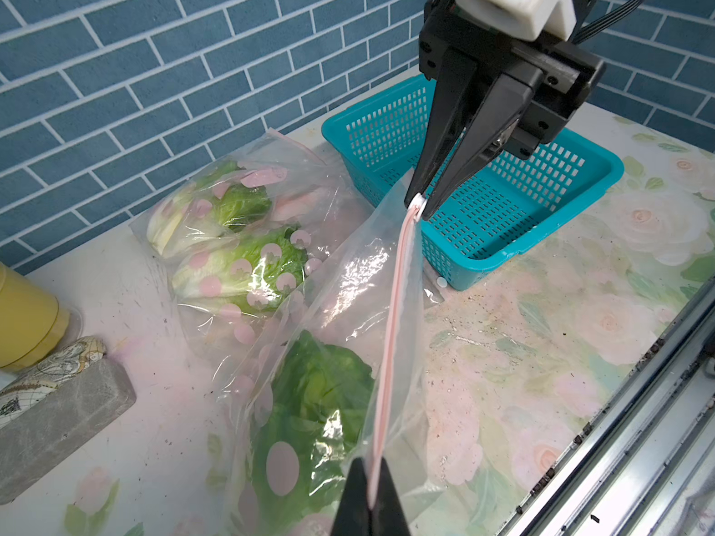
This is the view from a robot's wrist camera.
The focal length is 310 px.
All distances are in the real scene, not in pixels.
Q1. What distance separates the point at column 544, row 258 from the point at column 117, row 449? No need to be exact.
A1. I get 60 cm.

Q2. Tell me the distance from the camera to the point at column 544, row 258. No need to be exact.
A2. It's about 43 cm away.

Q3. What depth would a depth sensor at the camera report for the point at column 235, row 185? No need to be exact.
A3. Somewhere near 43 cm.

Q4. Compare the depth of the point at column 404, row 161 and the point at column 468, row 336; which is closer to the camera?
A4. Pretty sure it's the point at column 468, row 336.

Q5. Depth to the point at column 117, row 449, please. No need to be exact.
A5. It's roughly 36 cm from the lens.

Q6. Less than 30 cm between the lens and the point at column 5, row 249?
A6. No

